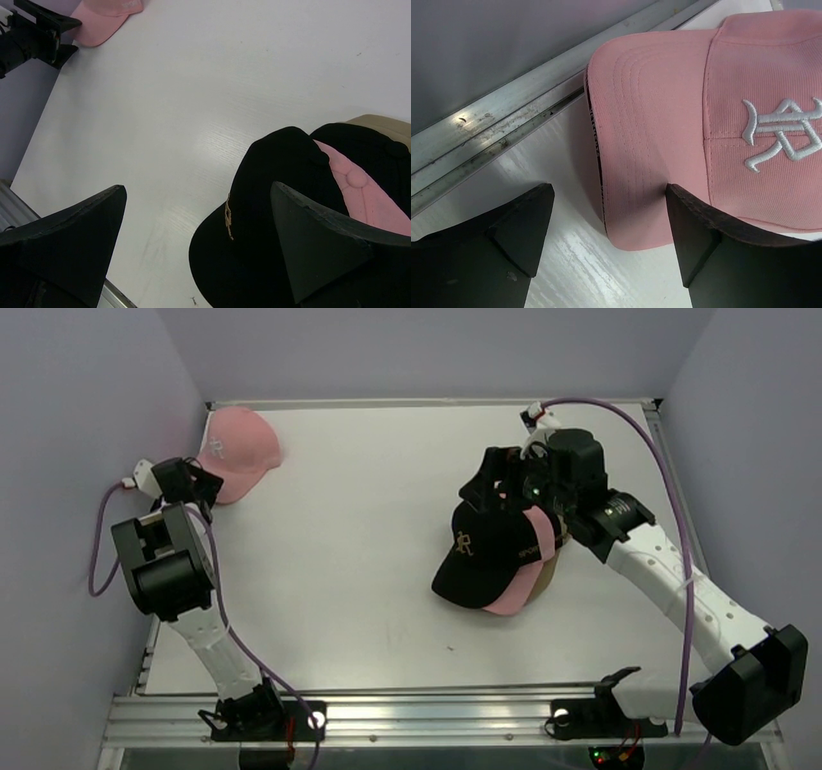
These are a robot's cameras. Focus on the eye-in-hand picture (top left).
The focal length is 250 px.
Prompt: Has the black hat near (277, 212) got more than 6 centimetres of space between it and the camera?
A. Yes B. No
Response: A

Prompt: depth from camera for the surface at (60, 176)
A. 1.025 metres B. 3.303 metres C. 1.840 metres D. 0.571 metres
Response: D

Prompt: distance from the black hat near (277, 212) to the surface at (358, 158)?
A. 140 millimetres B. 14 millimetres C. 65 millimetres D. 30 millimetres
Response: A

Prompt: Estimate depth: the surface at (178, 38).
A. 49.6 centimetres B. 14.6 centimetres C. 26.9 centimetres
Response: A

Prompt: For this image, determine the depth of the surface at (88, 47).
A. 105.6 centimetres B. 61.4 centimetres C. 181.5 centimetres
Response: B

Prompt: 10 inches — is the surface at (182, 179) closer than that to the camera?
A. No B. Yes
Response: A

